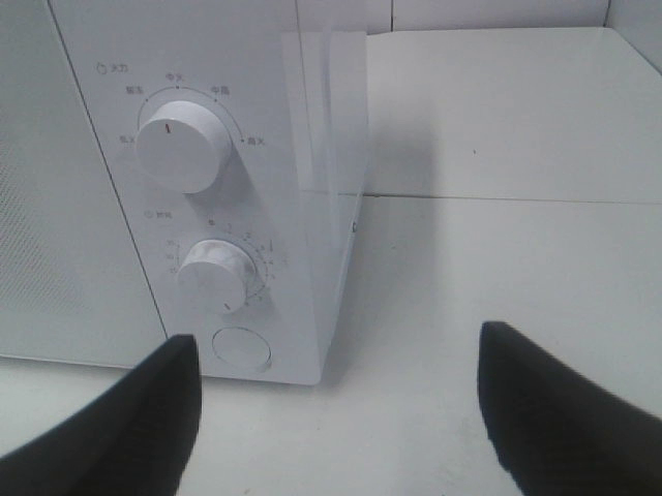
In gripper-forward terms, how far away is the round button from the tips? 16.0 cm forward.
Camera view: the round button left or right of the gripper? Left!
